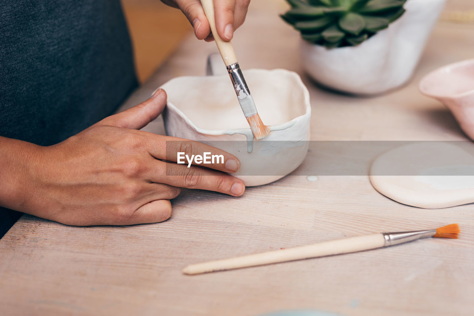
Kindly provide the distance between point (148, 192) and the paintbrush at (323, 248). Report lengths in m. Number only.
Answer: 0.126
The paintbrush at (323, 248) — depth in m? Number only.
Answer: 0.329
Can you tell how far point (148, 192) is from the camera in m? Number only.
Answer: 0.361
the depth at the metal ferrule at (406, 236) in m? Number only.
Answer: 0.335
